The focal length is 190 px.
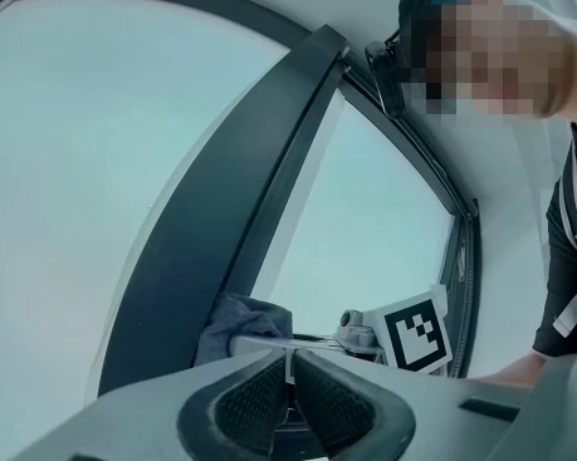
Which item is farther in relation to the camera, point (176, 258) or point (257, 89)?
point (257, 89)

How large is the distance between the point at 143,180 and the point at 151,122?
12.9 cm

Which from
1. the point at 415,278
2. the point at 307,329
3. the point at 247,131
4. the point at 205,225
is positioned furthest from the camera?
the point at 415,278

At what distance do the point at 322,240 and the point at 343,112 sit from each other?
39.3 cm

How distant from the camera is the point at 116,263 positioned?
0.270 m

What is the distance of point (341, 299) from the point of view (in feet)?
1.518

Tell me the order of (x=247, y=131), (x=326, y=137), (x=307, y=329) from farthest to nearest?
(x=326, y=137), (x=307, y=329), (x=247, y=131)

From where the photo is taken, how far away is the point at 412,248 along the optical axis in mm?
596

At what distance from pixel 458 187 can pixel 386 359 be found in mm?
807

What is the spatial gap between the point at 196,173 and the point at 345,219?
392mm

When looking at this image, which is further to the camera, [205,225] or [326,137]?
[326,137]

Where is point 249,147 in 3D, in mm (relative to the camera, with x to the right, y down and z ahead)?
(-46, -99, 218)

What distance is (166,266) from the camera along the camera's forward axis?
151mm

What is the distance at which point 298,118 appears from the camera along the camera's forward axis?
26.9cm

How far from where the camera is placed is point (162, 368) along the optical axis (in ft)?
0.414

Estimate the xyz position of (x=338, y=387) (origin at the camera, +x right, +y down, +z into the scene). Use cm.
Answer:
(2.1, 6.4, 6.1)

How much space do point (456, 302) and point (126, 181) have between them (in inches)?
42.96

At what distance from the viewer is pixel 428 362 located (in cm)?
10.8

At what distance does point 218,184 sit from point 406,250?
62.3 centimetres

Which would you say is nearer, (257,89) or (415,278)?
(257,89)

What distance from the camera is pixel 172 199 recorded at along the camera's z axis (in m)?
0.165

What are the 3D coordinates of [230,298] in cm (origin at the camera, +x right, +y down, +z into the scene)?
(-5.9, 6.8, 17.8)

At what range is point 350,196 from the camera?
502 mm
